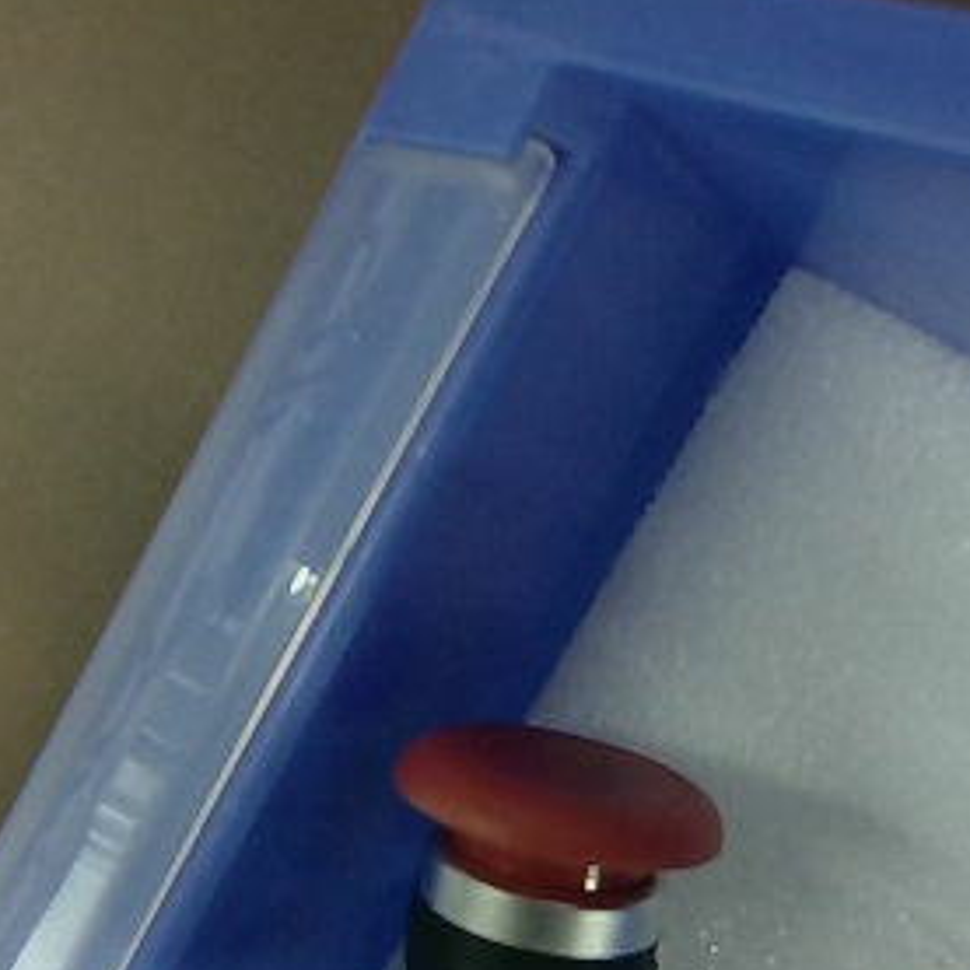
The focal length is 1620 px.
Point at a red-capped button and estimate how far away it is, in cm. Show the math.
Pixel: (558, 817)
Endpoints: (397, 784), (719, 848)
Apparent span = √((719 - 397)² + (848 - 784)²) = 328 px
Real span ≈ 3.7 cm
Depth = focal length · real span / apparent span = 1620 · 3.7 / 328 = 18.3 cm
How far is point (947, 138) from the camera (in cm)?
13.1
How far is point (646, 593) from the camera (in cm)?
21.5
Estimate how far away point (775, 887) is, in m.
0.213
